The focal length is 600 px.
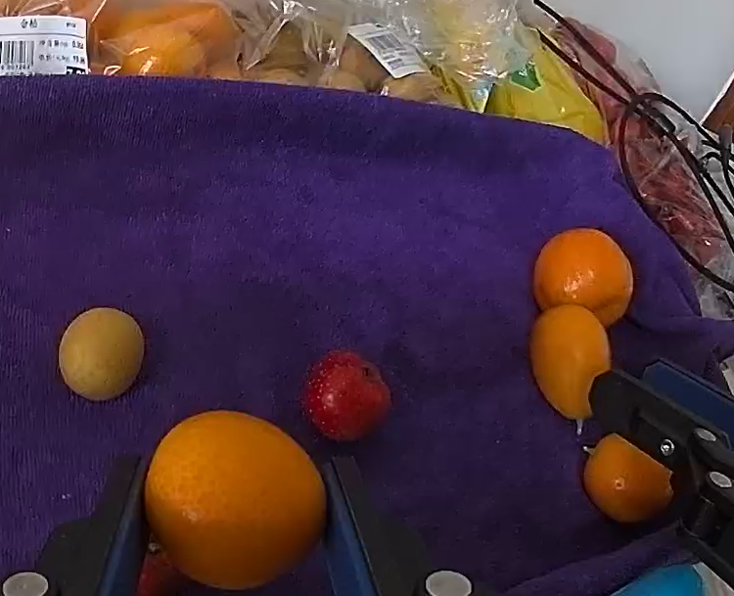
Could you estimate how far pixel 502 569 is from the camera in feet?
0.580

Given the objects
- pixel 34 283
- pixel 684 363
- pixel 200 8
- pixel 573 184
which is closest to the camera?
pixel 34 283

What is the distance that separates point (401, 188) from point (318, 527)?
192mm

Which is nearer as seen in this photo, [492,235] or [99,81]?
[99,81]

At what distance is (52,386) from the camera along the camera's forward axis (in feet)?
0.502

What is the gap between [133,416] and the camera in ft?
0.521

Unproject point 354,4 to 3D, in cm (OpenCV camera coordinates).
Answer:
(0.0, -13.2, 25.0)

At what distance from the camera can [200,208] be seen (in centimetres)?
21.7

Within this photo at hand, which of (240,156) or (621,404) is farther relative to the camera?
(240,156)

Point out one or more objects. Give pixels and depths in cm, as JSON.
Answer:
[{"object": "orange", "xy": [233, 503], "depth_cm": 9.6}, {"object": "purple towel", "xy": [244, 208], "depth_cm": 22.5}, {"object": "small yellow-green fruit", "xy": [100, 352], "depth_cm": 14.6}]

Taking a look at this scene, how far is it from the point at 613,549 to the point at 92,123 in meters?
0.248

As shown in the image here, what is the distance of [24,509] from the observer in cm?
13.0

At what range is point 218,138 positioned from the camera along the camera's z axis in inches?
8.97

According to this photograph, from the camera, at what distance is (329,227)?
23.7cm

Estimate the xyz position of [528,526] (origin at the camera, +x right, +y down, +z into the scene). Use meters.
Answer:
(0.058, 0.075, 0.190)

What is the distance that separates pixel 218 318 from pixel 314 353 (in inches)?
1.32

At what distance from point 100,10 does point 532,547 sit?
9.67 inches

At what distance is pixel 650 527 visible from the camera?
0.664 ft
